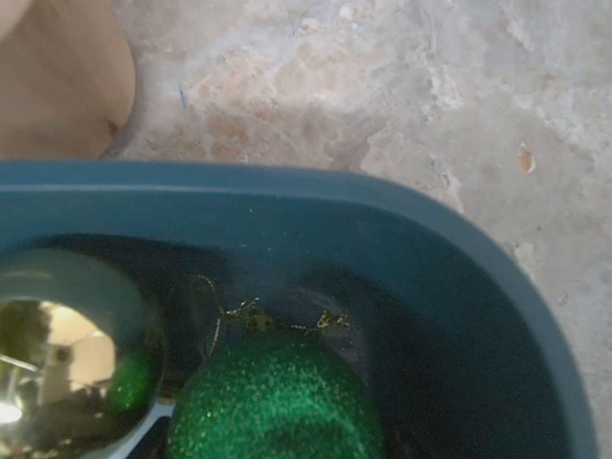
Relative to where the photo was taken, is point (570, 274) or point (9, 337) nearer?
point (9, 337)

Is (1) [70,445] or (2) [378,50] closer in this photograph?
(1) [70,445]

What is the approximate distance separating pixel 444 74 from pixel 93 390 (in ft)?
0.543

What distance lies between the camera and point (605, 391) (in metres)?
0.138

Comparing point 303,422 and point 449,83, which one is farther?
point 449,83

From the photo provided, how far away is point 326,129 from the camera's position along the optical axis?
138 mm

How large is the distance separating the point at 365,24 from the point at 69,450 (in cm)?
17.2

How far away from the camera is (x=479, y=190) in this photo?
0.468ft

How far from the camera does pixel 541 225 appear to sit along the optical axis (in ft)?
0.473

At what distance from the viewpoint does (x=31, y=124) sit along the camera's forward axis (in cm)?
8.6

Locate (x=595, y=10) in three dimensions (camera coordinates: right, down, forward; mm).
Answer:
(125, -89, 161)

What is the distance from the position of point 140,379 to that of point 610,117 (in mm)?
205

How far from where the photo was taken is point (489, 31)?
0.154 meters

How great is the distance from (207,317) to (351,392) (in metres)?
0.063

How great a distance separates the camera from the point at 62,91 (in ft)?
0.290

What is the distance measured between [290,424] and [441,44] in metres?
0.152

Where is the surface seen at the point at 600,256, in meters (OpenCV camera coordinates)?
(0.120, 0.011, 0.146)

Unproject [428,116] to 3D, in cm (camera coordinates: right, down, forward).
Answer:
(5.0, -4.4, 14.5)

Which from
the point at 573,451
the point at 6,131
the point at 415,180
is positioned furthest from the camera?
the point at 415,180

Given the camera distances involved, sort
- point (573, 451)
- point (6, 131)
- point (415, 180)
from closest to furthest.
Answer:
1. point (573, 451)
2. point (6, 131)
3. point (415, 180)

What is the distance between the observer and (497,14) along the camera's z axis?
155mm

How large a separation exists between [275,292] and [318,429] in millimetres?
57

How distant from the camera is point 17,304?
6.9 centimetres
